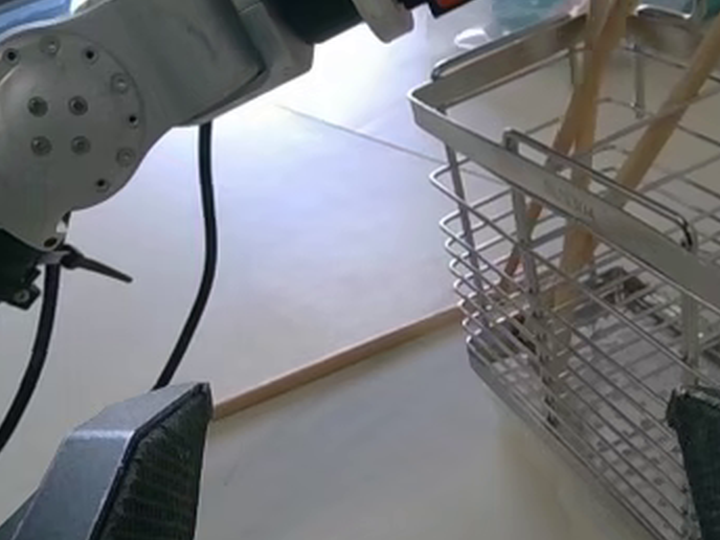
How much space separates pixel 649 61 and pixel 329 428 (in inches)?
7.90

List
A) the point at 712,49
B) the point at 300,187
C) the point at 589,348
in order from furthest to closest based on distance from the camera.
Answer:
the point at 300,187 → the point at 589,348 → the point at 712,49

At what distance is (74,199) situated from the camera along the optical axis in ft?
0.855

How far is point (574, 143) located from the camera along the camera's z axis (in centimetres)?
29.0

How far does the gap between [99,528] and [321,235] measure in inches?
18.33

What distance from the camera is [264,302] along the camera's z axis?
0.476 meters

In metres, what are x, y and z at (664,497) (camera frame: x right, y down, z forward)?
(0.108, 0.080, 0.292)

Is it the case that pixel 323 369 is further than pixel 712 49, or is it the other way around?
pixel 323 369

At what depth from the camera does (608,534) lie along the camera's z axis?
293 millimetres

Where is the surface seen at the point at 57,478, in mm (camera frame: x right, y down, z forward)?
(-27, 18, 71)

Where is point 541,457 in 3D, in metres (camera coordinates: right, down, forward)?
(0.072, 0.075, 0.331)

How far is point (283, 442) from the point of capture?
37.7 cm

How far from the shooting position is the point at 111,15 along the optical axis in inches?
9.57

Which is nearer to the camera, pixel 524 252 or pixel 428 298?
pixel 524 252

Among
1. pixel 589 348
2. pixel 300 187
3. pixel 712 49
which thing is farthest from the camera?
pixel 300 187

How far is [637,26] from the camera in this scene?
283 mm

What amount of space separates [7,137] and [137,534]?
8.14 inches

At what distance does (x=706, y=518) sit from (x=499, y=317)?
0.258 metres

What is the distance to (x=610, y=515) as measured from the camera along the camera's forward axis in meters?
0.300

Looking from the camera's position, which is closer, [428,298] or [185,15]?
[185,15]

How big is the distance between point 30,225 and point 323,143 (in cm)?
40.2

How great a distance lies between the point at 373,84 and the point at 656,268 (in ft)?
1.769

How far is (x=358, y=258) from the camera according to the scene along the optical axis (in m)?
0.492
